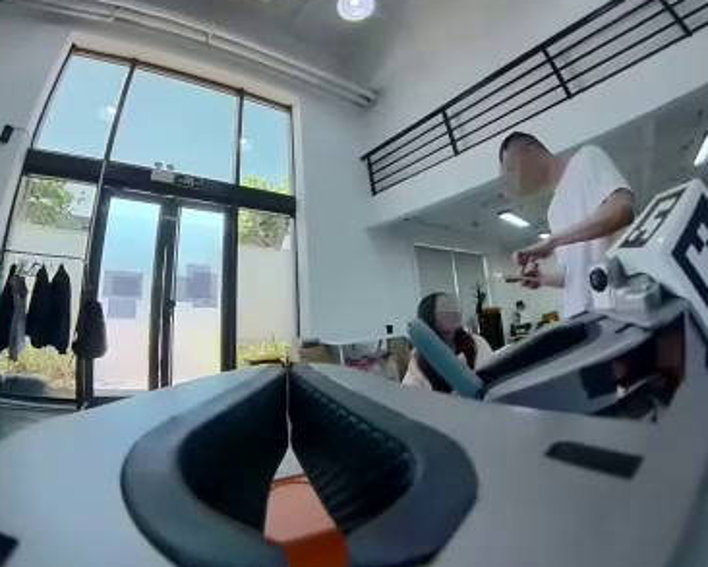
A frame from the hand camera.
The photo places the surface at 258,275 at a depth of 353 centimeters.
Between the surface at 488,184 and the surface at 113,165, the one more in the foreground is the surface at 113,165.
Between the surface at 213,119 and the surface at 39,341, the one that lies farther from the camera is the surface at 213,119.
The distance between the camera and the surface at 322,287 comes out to 388 centimeters.
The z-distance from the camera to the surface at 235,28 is 308 centimeters.
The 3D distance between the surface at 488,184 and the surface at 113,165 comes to 443 centimeters.
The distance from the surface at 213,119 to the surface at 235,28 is 158 centimeters.
